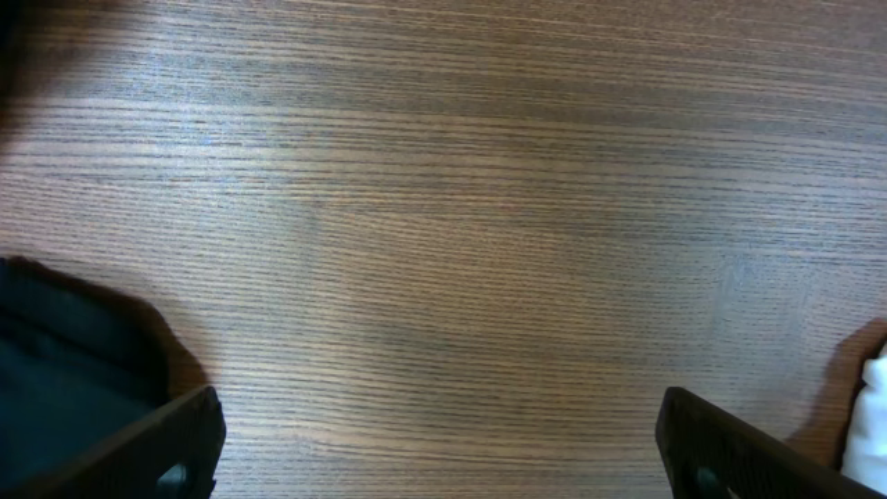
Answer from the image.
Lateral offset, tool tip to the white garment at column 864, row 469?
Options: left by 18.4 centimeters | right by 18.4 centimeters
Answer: right by 18.4 centimeters
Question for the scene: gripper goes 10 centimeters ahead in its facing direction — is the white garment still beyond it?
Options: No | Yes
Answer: No
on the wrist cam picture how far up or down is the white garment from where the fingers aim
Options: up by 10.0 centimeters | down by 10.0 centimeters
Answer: down by 10.0 centimeters
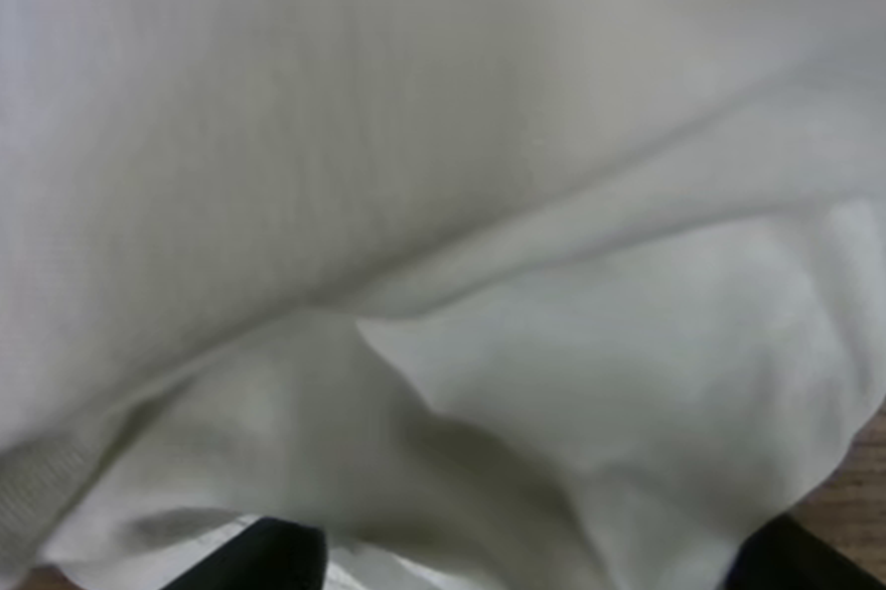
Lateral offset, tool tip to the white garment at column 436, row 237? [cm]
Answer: Left by 1.3 centimeters.
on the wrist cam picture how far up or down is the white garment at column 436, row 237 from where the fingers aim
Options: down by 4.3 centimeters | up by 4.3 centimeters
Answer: up by 4.3 centimeters
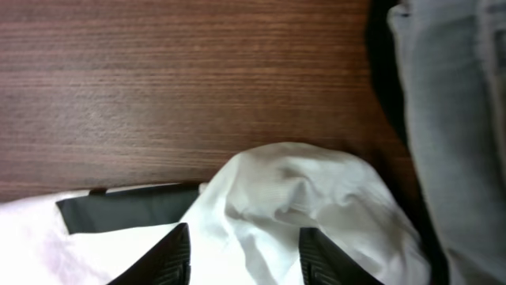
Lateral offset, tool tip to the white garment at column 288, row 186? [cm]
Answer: Right by 1.8 centimeters.
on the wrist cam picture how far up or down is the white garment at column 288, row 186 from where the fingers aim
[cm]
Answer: Up by 0.4 centimeters.
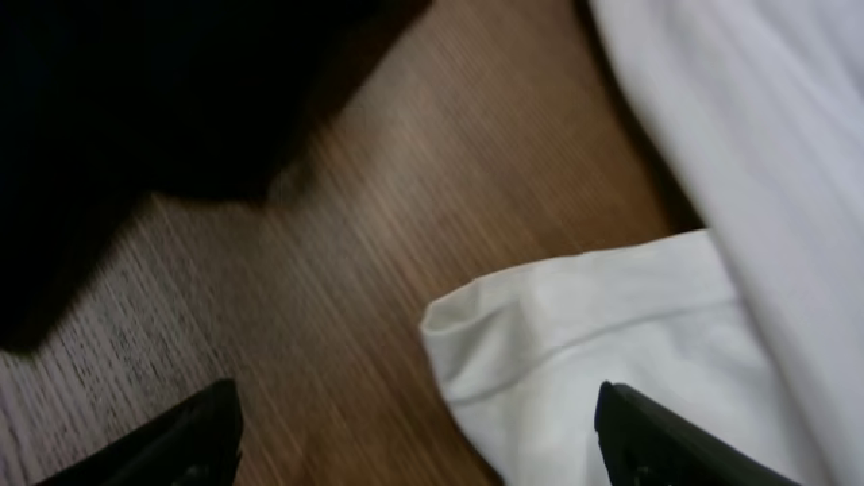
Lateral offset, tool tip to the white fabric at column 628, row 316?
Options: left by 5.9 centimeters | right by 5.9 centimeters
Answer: right by 5.9 centimeters
